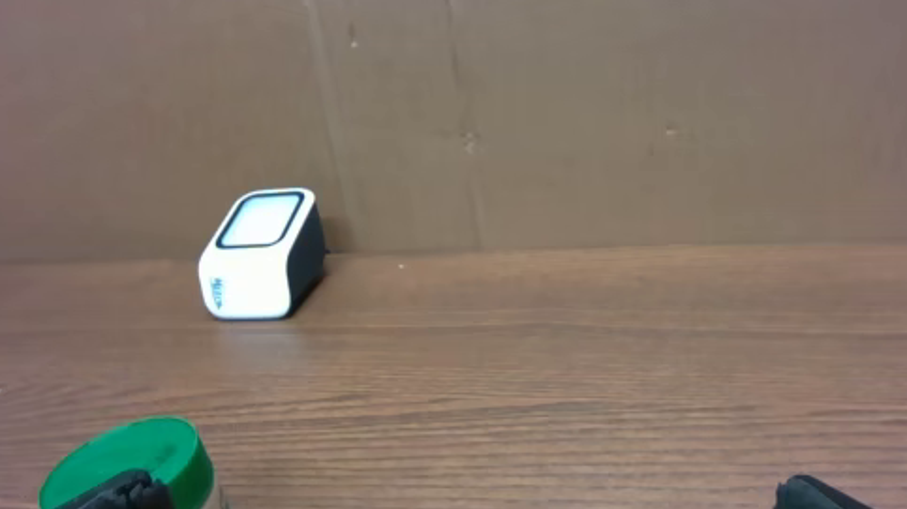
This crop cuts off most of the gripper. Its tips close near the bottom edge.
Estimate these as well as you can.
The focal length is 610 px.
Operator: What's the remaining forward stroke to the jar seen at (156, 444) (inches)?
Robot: Close to 5.8 in.
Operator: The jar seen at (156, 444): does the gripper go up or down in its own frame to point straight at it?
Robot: It's down.
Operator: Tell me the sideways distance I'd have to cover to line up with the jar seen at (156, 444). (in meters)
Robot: Roughly 0.150 m left.
